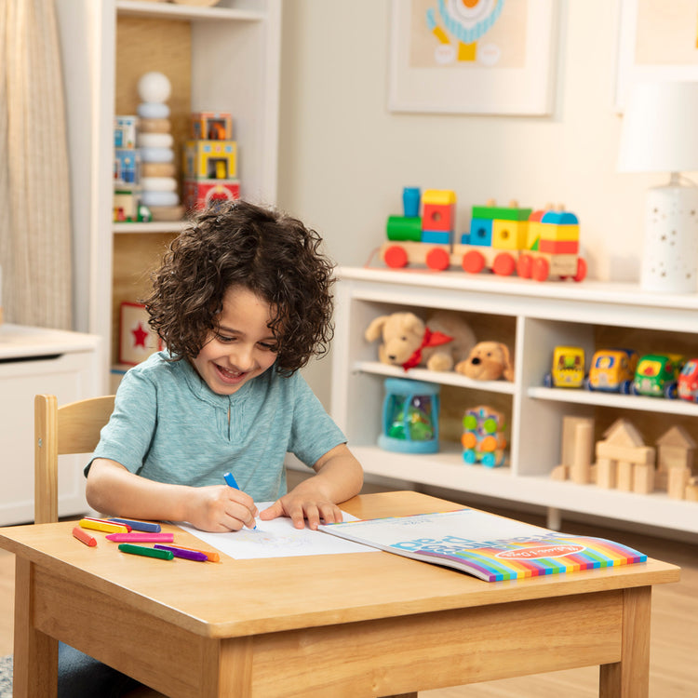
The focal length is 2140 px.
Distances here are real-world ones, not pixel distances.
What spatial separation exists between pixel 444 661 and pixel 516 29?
4343mm

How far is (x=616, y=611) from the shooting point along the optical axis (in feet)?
6.91

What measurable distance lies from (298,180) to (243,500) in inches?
191

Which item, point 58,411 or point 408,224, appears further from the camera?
point 408,224

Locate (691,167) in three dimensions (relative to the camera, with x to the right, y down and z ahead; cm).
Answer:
(81, -43, 508)

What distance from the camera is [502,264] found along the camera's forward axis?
595cm

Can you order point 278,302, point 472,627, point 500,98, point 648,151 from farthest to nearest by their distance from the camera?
point 500,98 > point 648,151 > point 278,302 > point 472,627

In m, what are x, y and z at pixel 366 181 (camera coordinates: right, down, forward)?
(0.05, -0.53, 6.75)

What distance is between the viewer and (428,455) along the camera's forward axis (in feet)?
20.0

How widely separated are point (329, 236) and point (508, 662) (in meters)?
5.00

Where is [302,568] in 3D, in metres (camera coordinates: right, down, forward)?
(-0.04, 0.20, 2.00)

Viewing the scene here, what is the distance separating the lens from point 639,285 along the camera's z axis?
560 cm

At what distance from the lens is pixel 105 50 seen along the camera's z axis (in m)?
5.85

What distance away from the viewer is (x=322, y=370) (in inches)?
276

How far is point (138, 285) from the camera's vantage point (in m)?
6.83

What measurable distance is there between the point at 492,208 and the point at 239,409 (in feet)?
11.0

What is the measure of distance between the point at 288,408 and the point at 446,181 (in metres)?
3.64

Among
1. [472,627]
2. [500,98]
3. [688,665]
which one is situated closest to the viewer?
[472,627]

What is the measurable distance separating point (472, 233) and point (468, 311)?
0.28 m

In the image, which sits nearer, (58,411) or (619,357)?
(58,411)

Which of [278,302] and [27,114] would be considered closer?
[278,302]

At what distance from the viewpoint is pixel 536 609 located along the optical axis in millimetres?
2015

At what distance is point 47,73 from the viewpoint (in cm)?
587
